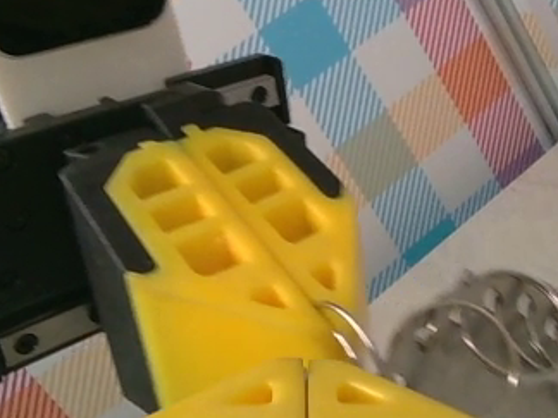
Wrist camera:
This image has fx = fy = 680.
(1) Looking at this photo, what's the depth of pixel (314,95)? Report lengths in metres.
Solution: 0.822 metres
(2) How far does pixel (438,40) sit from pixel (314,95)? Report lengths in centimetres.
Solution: 18.8 centimetres
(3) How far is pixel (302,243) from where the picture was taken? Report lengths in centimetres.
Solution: 13.1 centimetres
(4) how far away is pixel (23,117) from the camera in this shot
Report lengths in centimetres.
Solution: 16.2 centimetres
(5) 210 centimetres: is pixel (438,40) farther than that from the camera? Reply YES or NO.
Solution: NO
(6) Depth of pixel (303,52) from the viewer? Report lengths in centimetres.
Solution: 80.8 centimetres
